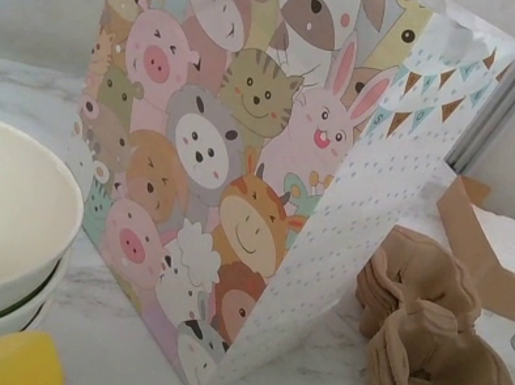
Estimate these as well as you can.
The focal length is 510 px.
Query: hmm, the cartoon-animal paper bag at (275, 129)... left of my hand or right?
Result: Confirmed: left.
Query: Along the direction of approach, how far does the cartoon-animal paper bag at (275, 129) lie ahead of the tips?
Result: It's 173mm.
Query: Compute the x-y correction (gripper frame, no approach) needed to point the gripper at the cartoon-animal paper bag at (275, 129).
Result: It's 22mm left and 21mm down.
